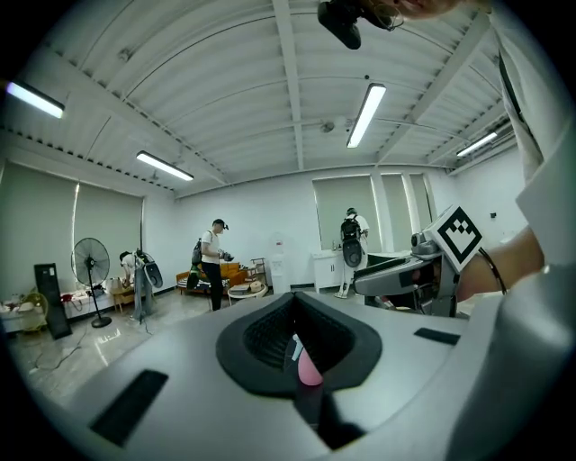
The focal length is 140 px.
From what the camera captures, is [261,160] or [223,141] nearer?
[223,141]

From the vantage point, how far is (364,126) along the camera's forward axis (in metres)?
1.46

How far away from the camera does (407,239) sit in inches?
116.19

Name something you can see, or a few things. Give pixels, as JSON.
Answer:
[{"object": "pink bottle", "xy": [308, 366]}]

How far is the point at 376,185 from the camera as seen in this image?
305.3cm

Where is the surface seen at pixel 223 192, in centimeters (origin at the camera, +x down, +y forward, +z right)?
(-96.6, 333.0, -175.2)

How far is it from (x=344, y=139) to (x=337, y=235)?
82.38 inches

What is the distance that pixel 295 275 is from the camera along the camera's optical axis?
308.3 centimetres

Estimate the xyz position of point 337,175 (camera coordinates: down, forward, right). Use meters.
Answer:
(-1.339, 3.166, 1.182)

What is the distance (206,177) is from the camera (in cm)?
303.0

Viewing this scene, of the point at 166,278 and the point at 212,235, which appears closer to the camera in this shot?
the point at 212,235

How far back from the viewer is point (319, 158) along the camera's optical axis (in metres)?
2.86

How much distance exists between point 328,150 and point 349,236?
183.5 cm

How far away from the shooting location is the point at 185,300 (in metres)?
2.34

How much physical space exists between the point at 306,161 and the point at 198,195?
3078 mm

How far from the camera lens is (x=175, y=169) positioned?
5.887ft

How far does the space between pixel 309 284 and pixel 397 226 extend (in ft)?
8.89

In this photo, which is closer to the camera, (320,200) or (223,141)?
(223,141)
